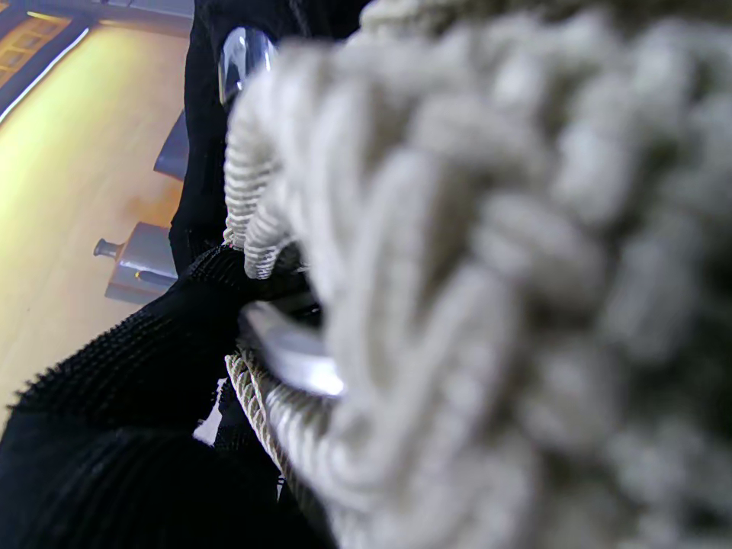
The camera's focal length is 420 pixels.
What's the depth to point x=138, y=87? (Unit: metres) Its depth is about 0.576 m.
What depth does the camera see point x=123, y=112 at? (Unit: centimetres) Point x=123, y=112 sits about 54.7 cm away.
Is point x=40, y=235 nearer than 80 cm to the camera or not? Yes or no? Yes
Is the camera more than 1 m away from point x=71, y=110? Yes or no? No
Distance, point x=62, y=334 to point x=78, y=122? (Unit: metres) 0.306 m or so.
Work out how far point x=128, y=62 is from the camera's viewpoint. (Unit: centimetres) Somewhere near 59.9 cm.
